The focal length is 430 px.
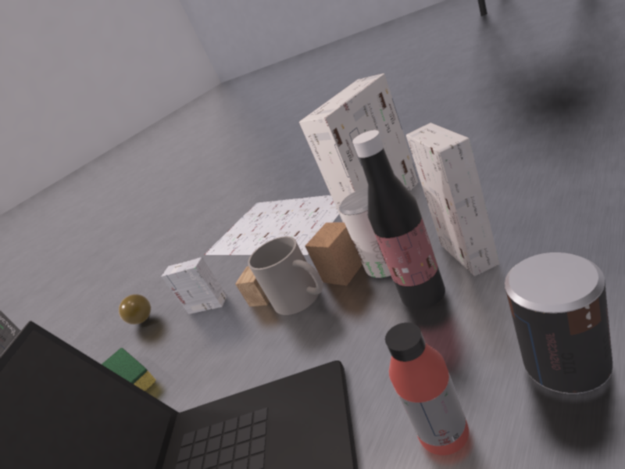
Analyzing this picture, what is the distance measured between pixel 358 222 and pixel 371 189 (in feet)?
0.332

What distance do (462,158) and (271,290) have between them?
32.1cm

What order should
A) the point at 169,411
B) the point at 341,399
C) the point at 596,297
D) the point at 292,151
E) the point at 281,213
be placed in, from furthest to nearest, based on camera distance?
the point at 292,151
the point at 281,213
the point at 169,411
the point at 341,399
the point at 596,297

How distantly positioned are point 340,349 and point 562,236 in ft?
1.061

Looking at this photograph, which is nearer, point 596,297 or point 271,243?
point 596,297

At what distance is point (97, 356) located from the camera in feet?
2.538

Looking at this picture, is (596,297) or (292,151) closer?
(596,297)

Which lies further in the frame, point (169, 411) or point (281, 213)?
point (281, 213)

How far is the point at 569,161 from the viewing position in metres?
0.684

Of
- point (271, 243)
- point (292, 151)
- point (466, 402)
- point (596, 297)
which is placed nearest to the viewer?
point (596, 297)

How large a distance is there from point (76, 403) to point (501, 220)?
596 mm

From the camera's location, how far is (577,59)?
3.344ft

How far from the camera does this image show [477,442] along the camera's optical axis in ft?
1.250

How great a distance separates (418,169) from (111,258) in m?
0.948

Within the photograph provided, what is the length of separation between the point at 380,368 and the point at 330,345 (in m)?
0.085

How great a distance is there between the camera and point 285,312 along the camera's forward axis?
646 mm

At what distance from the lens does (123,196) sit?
1.759 metres

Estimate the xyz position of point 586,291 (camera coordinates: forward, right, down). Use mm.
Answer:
(332, 214, 45)

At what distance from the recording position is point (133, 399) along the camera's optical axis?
511 millimetres

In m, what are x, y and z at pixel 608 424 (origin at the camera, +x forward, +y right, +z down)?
(0.352, 0.244, 0.157)

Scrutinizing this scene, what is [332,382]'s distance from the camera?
0.489 m

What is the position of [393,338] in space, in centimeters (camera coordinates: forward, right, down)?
(34.6, 6.6, 8.4)

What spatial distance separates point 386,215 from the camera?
481 mm
